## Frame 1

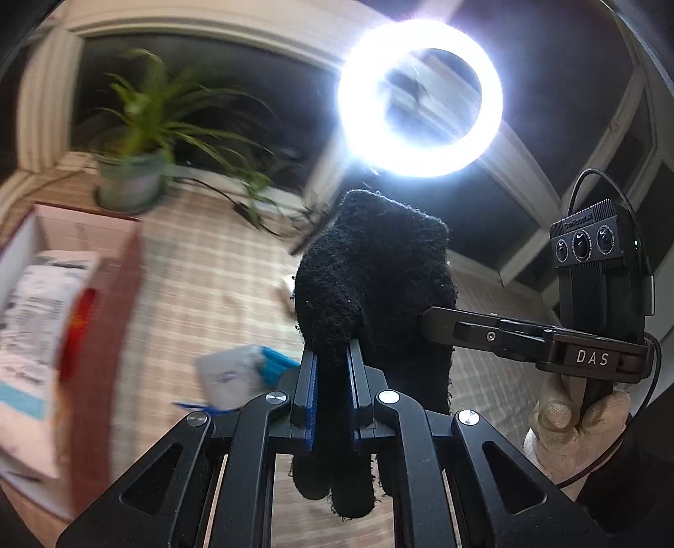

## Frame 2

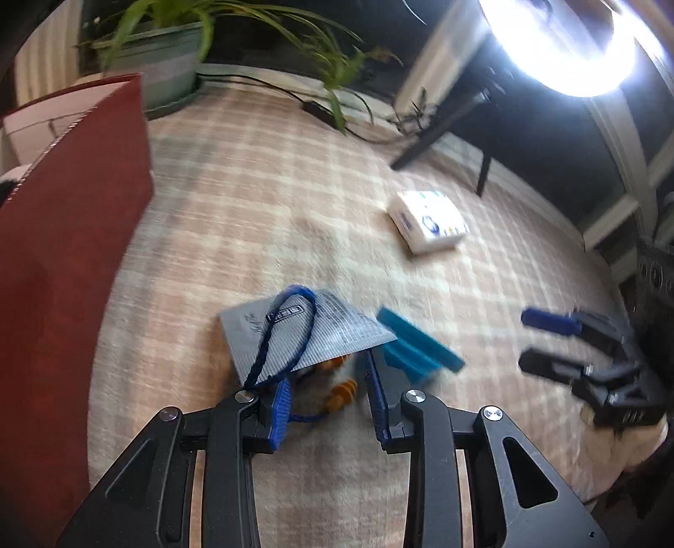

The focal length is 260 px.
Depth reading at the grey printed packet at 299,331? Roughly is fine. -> 11 centimeters.
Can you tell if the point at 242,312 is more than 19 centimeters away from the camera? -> No.
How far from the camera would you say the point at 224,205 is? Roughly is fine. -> 18 centimeters.
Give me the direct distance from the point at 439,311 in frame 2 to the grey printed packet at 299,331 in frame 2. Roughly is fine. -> 13 centimeters.
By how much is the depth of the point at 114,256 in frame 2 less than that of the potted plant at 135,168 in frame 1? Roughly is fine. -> 16 centimeters.
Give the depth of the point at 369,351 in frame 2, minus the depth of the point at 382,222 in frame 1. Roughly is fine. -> -6 centimeters.
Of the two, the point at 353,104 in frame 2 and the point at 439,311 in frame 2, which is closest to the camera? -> The point at 439,311 in frame 2.
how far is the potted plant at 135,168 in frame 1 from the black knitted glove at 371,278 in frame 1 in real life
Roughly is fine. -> 38 centimeters.
